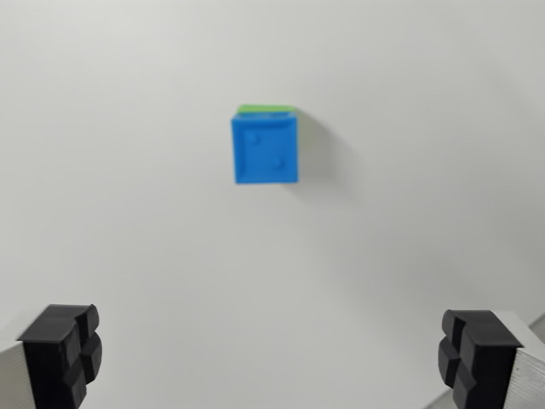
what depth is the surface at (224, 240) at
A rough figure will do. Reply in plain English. Maybe 48cm.
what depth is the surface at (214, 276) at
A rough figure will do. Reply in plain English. Maybe 49cm.
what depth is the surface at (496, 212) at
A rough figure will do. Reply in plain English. Maybe 47cm.
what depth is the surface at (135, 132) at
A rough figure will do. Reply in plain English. Maybe 44cm.
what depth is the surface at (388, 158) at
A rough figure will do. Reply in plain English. Maybe 45cm.
